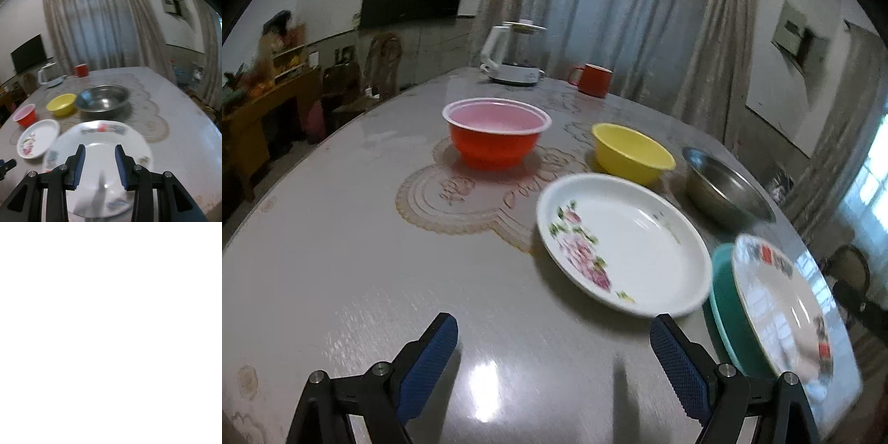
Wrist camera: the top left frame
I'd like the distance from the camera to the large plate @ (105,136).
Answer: 221 millimetres
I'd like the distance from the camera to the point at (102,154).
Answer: 194 millimetres
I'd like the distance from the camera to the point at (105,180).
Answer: 151 millimetres
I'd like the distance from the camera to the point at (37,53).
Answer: 1525 millimetres
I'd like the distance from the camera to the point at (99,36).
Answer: 1459 millimetres
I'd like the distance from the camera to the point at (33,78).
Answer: 1792 millimetres
